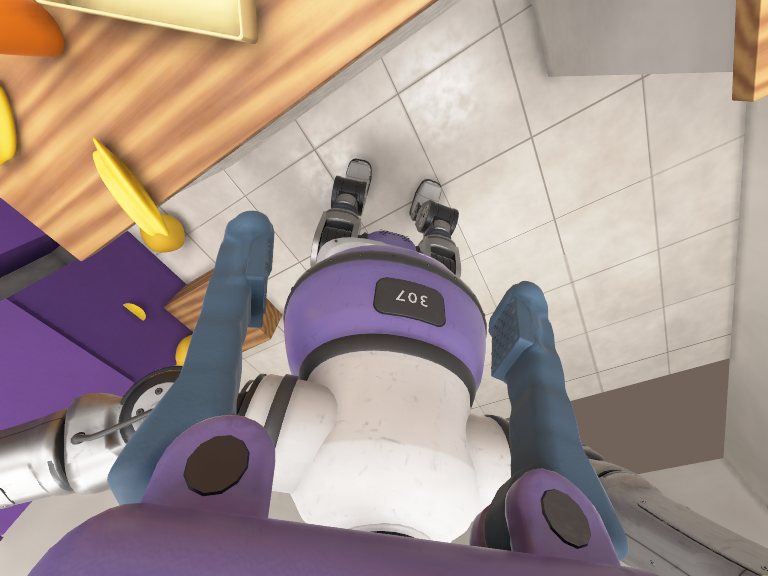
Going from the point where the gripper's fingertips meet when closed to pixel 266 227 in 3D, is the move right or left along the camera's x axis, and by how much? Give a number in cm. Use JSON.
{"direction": "left", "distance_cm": 4.7}

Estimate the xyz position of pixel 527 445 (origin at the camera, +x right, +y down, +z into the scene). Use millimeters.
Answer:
(38, 41, 80)

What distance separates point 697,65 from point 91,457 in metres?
1.110

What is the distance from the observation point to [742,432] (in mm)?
2203

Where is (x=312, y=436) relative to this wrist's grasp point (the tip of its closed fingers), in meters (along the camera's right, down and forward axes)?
(-0.080, 0.166, 0.194)

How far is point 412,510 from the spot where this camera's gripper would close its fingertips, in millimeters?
280

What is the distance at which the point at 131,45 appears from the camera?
484 mm

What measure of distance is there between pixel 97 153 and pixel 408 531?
2.575 ft

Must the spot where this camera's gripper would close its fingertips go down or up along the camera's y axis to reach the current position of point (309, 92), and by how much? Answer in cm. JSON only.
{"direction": "up", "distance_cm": 32.6}

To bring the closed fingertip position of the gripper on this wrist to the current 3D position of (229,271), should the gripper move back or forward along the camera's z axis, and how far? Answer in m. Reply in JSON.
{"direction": "back", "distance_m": 0.041}

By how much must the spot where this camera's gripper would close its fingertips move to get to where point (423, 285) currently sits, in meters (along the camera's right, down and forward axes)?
(0.063, 0.002, 0.373)

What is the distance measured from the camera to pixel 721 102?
1.206 metres

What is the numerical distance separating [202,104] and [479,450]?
2.248 ft

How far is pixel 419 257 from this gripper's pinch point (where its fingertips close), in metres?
0.460

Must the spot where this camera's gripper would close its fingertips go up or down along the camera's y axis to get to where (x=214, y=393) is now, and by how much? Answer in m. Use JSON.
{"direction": "down", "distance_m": 0.027}

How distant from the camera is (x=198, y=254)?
167.3cm

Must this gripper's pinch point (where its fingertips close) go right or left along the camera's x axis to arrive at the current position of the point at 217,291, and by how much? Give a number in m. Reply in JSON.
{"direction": "left", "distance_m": 0.050}

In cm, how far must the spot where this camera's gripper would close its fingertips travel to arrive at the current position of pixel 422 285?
37.7

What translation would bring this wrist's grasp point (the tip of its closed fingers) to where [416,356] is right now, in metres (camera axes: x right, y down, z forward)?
(0.041, 0.099, 0.281)

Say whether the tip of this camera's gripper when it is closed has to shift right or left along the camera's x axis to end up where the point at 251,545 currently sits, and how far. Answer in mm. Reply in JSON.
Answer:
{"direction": "left", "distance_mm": 18}
